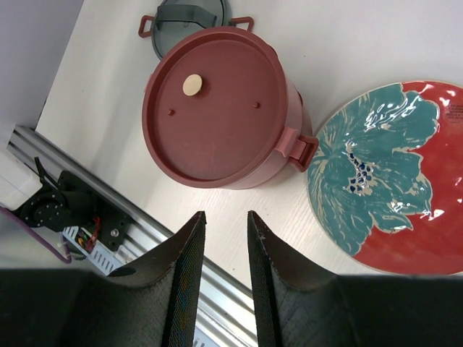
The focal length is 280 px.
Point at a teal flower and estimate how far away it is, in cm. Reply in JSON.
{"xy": [367, 182], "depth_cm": 33.5}
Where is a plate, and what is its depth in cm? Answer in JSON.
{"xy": [385, 173], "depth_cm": 32.8}
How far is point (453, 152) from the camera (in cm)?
30.1
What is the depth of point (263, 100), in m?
0.24
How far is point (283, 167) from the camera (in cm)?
28.7
